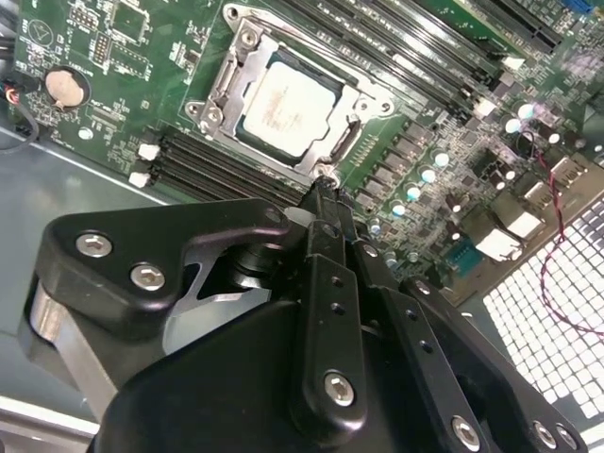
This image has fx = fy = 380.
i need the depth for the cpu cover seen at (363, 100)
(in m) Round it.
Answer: 0.20 meters
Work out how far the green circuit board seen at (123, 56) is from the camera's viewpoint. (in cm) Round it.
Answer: 20 centimeters
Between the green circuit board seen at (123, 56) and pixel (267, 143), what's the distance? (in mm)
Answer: 90 millimeters
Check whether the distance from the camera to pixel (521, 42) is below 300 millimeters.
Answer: yes
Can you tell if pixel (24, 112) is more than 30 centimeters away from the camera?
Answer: no
